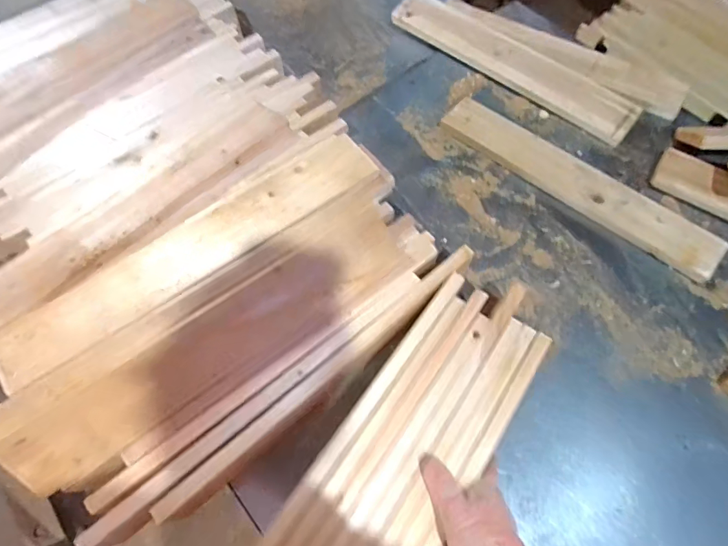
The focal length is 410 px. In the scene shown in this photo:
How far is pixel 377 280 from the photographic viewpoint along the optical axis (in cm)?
54.7

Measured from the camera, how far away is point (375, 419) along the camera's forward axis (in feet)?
1.56

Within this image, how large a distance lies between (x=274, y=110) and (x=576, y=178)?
0.52 meters

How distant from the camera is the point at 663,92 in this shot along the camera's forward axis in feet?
2.57

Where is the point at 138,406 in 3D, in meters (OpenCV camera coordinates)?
(-0.257, 0.154, 0.467)

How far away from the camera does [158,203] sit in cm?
60.0

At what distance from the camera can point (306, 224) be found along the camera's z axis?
0.53 meters

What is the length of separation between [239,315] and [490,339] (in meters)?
0.31

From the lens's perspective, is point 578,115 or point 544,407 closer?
point 544,407

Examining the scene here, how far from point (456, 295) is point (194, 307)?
327 mm

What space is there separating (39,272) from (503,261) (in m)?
0.66

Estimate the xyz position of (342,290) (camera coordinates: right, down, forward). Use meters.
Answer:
(-0.027, 0.024, 0.528)

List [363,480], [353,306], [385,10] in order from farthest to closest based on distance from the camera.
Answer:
[385,10], [353,306], [363,480]

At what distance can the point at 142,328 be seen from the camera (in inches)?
18.56

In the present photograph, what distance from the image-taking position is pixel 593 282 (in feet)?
2.09

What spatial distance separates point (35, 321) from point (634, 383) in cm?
77.4

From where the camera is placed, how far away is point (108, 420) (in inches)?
17.92

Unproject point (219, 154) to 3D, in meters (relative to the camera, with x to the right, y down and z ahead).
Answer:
(-0.219, -0.178, 0.644)

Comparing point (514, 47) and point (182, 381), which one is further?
point (514, 47)

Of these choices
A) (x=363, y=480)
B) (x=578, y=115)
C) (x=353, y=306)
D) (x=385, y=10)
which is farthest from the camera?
(x=385, y=10)

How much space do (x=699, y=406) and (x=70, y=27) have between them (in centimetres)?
122.4

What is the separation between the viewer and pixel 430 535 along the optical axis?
1.374ft

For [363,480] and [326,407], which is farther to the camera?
[326,407]
